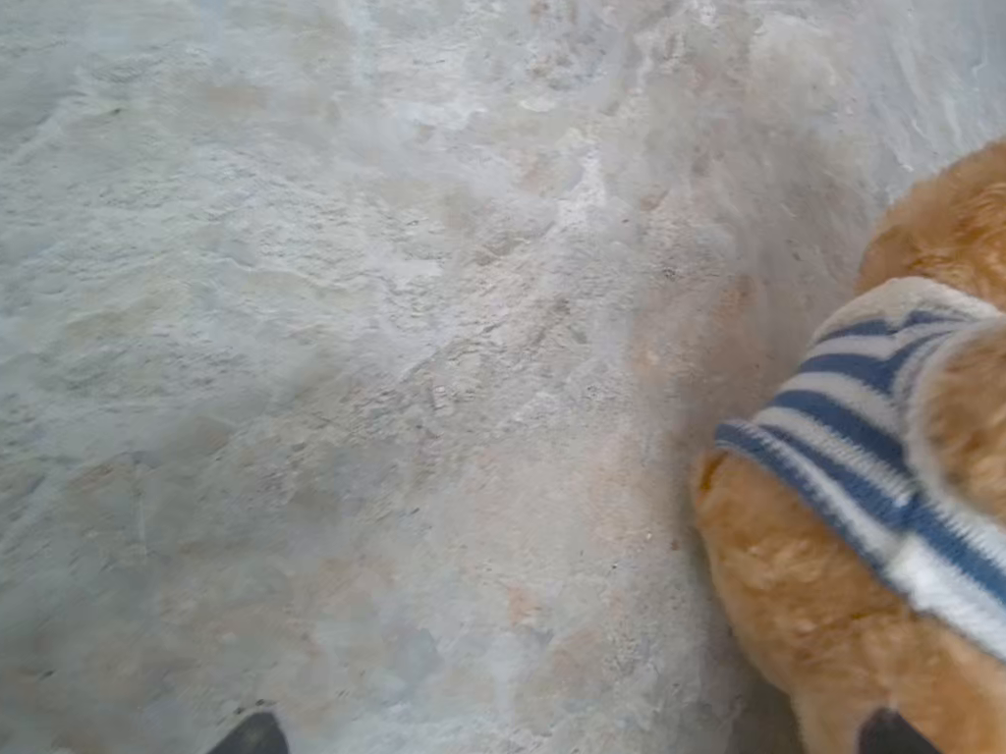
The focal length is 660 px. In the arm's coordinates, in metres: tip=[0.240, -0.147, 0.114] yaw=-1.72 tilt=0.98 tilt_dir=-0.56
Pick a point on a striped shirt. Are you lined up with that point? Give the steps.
Striped shirt: at (827, 434)
Where the gripper would land, going straight down: (360, 714)
Error right in the image ≈ 0.108 m
Error up in the image ≈ 0.069 m
Image right, in the arm's axes = (cos(yaw), sin(yaw)) = (cos(-1.72), sin(-1.72)) = (-0.149, -0.989)
Image up, in the arm's axes = (-sin(yaw), cos(yaw)) = (0.989, -0.149)
Move = error right × image right + error up × image up = 0.108 × (-0.149, -0.989) + 0.069 × (0.989, -0.149) = (0.052, -0.117) m
Target = tip + move = (0.240, -0.147) + (0.052, -0.117) = (0.292, -0.264) m
Length of the move = √(0.052² + (-0.117)²) = 0.128 m
Lined up (within 0.02 m)? 0.128 ≥ 0.02, so no
